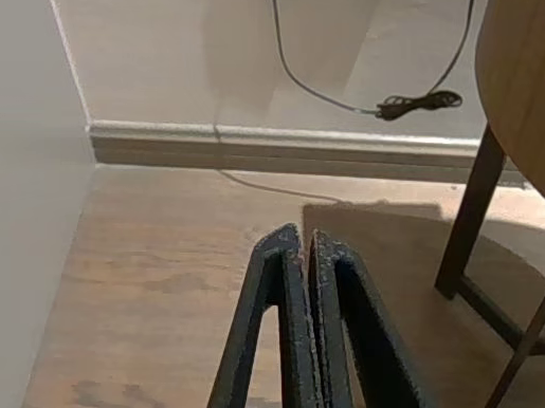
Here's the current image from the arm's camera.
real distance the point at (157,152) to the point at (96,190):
12.7 centimetres
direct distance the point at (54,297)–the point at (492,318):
63.4 centimetres
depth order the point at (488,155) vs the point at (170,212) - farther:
The point at (170,212)
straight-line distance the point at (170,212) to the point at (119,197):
10.1 centimetres
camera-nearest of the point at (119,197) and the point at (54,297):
The point at (54,297)
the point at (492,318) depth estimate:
94.7 centimetres
